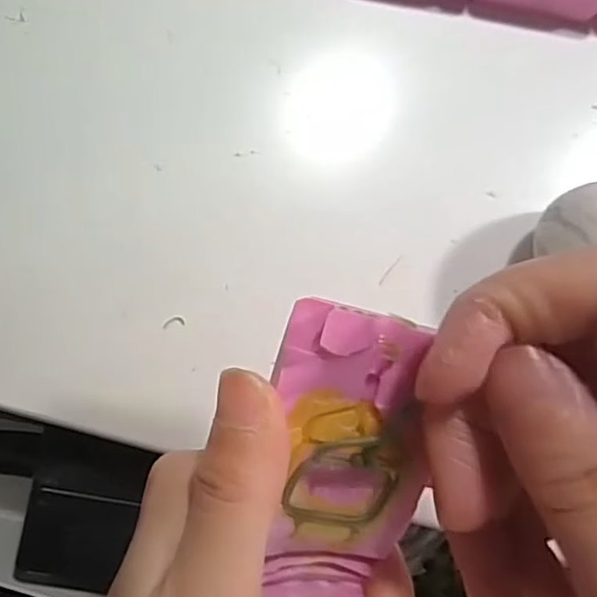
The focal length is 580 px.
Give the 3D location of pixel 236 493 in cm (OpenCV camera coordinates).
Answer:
(-1.4, 4.1, 12.5)

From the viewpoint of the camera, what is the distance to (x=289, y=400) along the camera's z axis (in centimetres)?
13.7

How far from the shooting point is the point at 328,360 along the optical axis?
13.6 centimetres

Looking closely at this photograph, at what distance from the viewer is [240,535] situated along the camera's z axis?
12.4cm

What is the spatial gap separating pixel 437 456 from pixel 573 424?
2.8cm

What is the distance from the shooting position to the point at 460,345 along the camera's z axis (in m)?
0.118

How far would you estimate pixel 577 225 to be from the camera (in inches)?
7.57

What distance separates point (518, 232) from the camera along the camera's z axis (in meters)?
0.224

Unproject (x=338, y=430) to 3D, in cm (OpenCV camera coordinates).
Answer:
(0.8, 3.0, 14.1)

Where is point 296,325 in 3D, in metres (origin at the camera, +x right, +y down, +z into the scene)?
(-0.002, 0.006, 0.139)

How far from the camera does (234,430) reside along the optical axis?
13.0cm

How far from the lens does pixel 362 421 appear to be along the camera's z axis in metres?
0.143

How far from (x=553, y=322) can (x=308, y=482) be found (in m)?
0.066

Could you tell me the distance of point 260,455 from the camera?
0.128 meters
